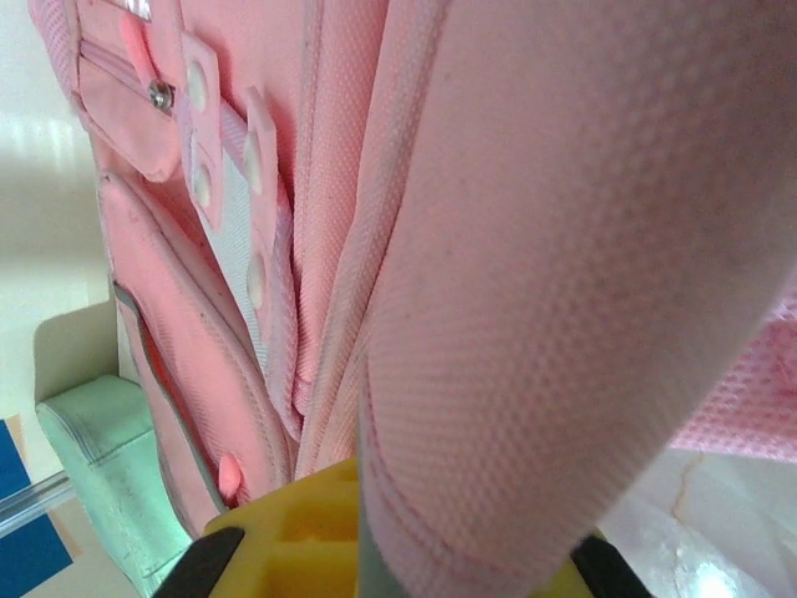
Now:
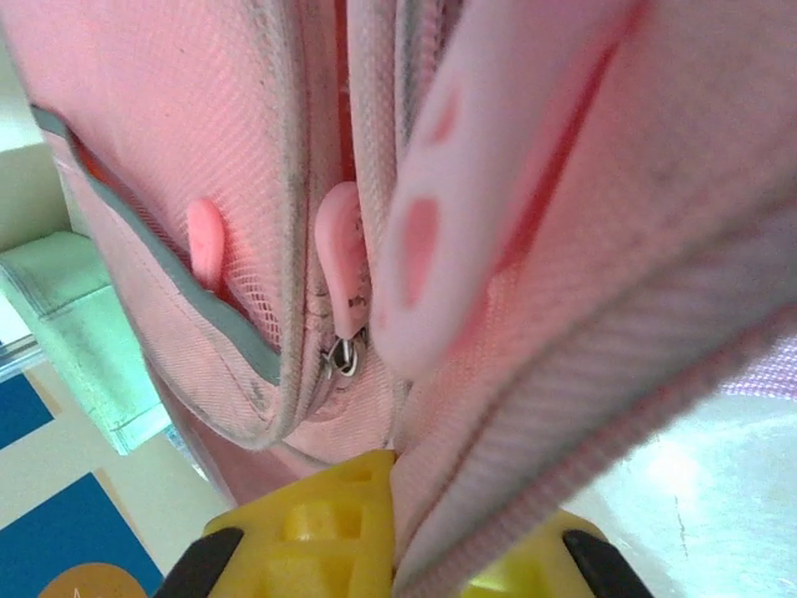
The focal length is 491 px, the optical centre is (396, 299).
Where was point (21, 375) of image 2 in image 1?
[45, 516]
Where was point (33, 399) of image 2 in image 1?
[53, 541]
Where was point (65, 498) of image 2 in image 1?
out of view
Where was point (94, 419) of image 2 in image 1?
[126, 565]
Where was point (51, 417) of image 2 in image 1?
[70, 561]
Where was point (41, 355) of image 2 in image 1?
[69, 493]
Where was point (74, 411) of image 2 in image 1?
[98, 555]
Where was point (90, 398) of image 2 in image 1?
[126, 542]
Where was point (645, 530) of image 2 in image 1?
out of view
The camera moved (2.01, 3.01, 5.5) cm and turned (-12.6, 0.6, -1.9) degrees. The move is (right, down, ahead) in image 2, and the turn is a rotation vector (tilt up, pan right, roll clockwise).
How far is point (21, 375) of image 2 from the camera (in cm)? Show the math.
Same point in image 1: (45, 516)
Lens distortion: small
Without the rotation = (45, 516) rotated by (12.6, -0.6, 1.9) degrees = (56, 387)
Shift in x = 56 − 21 = 35 px
Pixels from centre = 56 − 396 = -340 px
Depth = (focal length × move right − pixels from centre × move ahead) ÷ shift = (491 × 2.01 − (-340) × 5.5) ÷ 35 = (986.91 − (-1870)) ÷ 35 = 2856.91 ÷ 35 = 81.6 cm
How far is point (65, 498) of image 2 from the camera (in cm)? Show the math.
Same point in image 1: out of view, so can't triangulate
Depth by eye ≈ 76.6 cm
